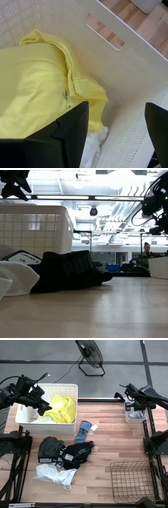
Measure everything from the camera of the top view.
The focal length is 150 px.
how far in front of the tool tip is the neon yellow cloth at 33,88, along the approach
[centimeters] Number only.
Answer:
11.2
I need to line up with the neon yellow cloth at 33,88. How far sideways? [centimeters] Number only. Use signs: + is right.
Answer:
-11.5
